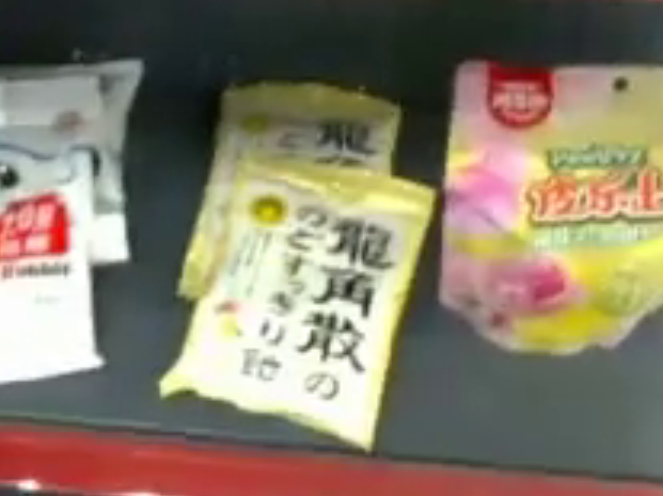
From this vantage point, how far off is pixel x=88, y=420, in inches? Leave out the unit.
25.4
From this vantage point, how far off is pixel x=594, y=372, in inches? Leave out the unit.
27.2
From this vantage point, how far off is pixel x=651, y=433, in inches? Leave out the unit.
26.3
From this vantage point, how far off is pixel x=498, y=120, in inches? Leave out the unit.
22.3
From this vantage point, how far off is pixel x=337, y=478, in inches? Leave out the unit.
25.6
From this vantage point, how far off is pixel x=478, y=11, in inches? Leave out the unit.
30.0
